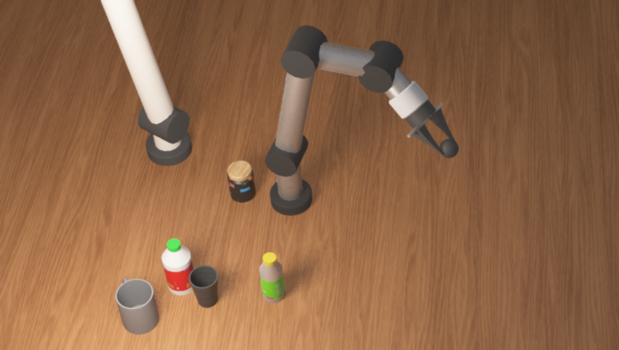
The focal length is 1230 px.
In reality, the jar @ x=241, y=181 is 0.06m wide.
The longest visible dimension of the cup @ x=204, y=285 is 0.10m.
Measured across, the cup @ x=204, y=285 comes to 0.06m.
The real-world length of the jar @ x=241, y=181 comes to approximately 0.10m.
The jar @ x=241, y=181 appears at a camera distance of 2.99m.
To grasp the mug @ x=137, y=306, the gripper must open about 0.08m.
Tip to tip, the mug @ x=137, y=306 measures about 0.13m.
